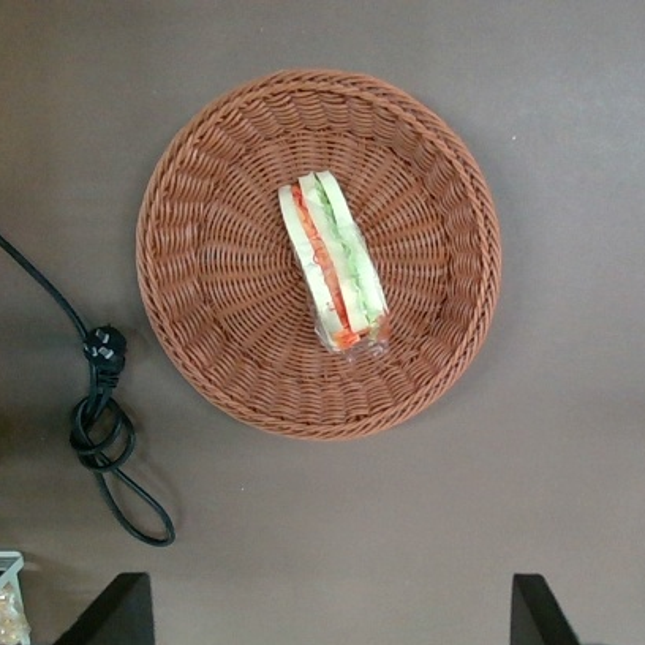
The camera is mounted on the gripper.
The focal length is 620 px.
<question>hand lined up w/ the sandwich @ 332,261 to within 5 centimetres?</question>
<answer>No.</answer>
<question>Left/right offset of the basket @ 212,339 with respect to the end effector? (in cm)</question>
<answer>Left 13.5 centimetres.</answer>
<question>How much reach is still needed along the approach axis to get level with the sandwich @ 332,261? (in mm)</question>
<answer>Approximately 309 millimetres.</answer>
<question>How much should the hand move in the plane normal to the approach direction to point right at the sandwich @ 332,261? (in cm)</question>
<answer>Left 2.2 centimetres / up 9.6 centimetres.</answer>
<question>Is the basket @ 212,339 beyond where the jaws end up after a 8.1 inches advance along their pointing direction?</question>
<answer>Yes.</answer>
